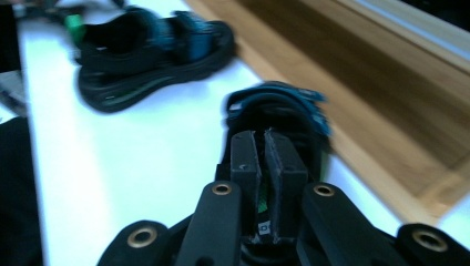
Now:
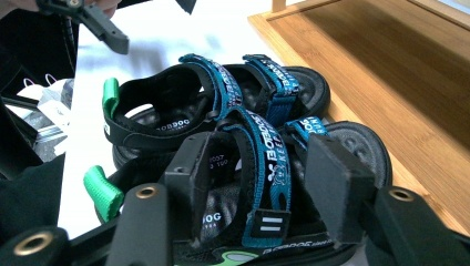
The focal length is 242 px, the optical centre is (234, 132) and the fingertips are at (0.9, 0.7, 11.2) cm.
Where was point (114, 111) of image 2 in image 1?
[81, 38]
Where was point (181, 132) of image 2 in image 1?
[129, 55]
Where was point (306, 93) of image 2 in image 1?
[218, 37]
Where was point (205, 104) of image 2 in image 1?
[144, 35]
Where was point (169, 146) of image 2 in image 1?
[123, 69]
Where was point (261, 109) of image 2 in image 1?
[185, 44]
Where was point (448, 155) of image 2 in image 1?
[311, 70]
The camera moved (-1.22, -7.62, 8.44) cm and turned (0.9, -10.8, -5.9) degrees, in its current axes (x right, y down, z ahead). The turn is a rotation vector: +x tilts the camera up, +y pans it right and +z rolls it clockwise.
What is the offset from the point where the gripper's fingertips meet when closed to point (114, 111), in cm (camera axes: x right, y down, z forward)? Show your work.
Match in image 1: (81, 38)
Lens distortion: small
Without the rotation = (81, 38) rotated by (-0.9, 10.8, 5.9) degrees = (148, 39)
Parallax in y = 39 − 111 = -72 px
Pixels from centre = 39 − 132 = -93 px
Depth = (focal length × move down − pixels from centre × move ahead) ÷ parallax = (242 × (-7.62) − (-93) × 8.44) ÷ (-72) = (-1844.04 − (-784.92)) ÷ (-72) = -1059.12 ÷ (-72) = 14.7 cm
Right of the camera = (x − centre x) × depth ÷ focal length = (114 − 234) × 14.7 ÷ 242 = -7.3 cm
Down from the camera = (y − centre y) × depth ÷ focal length = (111 − 132) × 14.7 ÷ 242 = -1.3 cm
Offset = (right, down, depth) − fingertips = (-7.3, -1.3, 14.7) − (0.9, 0.7, 11.2) = (-8.2, -2.0, 3.5) cm
Would closing now pinch that exact spot? no
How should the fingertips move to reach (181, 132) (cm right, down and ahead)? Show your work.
Match in image 1: (129, 55)
Lens distortion: small
Without the rotation = (129, 55) rotated by (-0.9, 10.8, 5.9) degrees = (188, 56)
Parallax in y = 56 − 132 = -76 px
Pixels from centre = 56 − 132 = -76 px
Depth = (focal length × move down − pixels from centre × move ahead) ÷ parallax = (242 × (-7.62) − (-76) × 8.44) ÷ (-76) = (-1844.04 − (-641.44)) ÷ (-76) = -1202.6 ÷ (-76) = 15.8 cm
Right of the camera = (x − centre x) × depth ÷ focal length = (181 − 234) × 15.8 ÷ 242 = -3.5 cm
Down from the camera = (y − centre y) × depth ÷ focal length = (132 − 132) × 15.8 ÷ 242 = 0.0 cm
Offset = (right, down, depth) − fingertips = (-3.5, 0.0, 15.8) − (0.9, 0.7, 11.2) = (-4.4, -0.7, 4.6) cm
Would closing now pinch that exact spot? no
